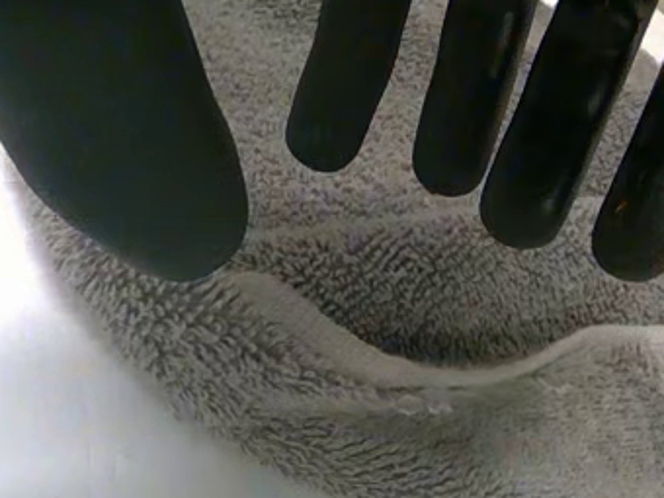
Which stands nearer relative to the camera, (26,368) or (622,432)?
(26,368)

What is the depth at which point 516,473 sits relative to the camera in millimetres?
178

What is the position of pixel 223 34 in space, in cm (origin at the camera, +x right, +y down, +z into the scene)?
(-3.4, -6.8, 24.8)

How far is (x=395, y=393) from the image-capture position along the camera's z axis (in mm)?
174

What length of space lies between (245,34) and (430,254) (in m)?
0.102

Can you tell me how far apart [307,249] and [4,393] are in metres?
0.073

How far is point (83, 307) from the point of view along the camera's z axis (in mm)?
164

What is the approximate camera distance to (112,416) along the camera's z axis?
15.4cm

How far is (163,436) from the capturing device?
15.6cm

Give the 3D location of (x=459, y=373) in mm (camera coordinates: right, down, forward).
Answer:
(31, 31, 186)

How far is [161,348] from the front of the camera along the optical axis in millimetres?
161

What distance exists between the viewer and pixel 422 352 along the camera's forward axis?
0.620 ft

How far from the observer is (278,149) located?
0.217 m

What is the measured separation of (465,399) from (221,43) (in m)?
0.134

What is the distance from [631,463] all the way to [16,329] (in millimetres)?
149

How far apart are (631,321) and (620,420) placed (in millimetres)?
36

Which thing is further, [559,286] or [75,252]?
[559,286]

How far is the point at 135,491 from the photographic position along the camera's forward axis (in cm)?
14.7

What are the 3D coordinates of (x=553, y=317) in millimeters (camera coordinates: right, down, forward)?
(62, 19, 210)

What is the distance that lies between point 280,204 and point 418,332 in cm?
4.9
